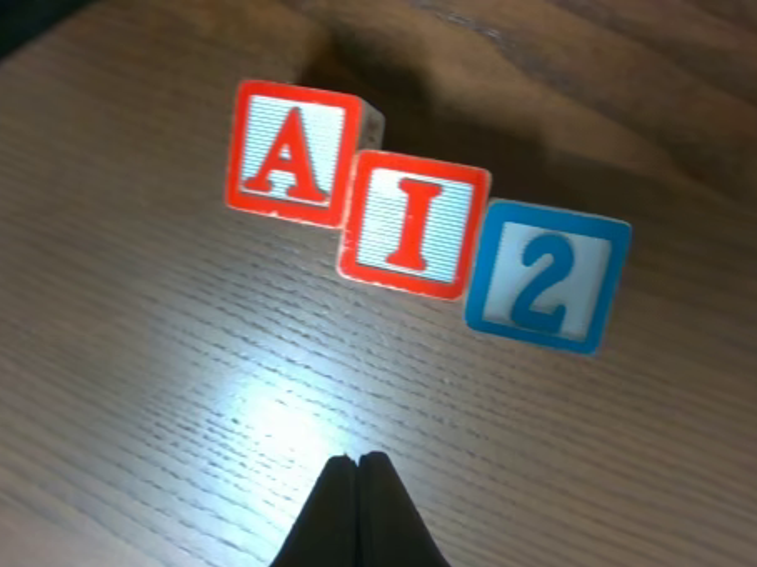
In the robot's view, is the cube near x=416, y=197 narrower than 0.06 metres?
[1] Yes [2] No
1
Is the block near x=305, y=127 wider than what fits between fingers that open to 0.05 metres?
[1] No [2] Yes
1
